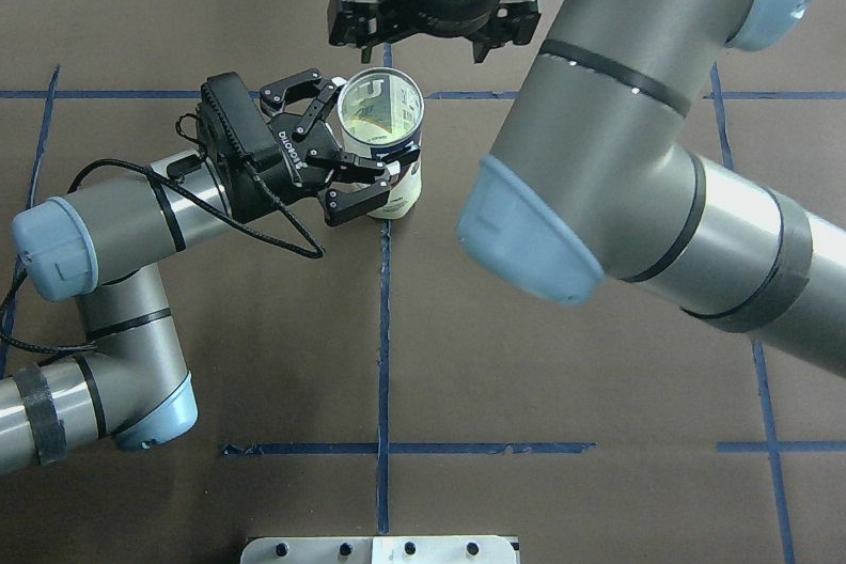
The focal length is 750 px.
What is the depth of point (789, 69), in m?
0.912
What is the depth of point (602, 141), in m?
0.325
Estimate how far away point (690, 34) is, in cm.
32.6
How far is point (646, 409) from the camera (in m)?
0.770
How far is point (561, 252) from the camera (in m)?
0.332
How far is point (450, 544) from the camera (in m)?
0.711
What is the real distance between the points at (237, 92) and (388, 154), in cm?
15.2
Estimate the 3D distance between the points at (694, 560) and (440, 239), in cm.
40.1
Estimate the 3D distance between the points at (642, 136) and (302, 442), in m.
0.556
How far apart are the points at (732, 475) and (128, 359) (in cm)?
59.4
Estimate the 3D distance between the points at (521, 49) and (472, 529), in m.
0.546
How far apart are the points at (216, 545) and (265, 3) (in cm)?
61.7
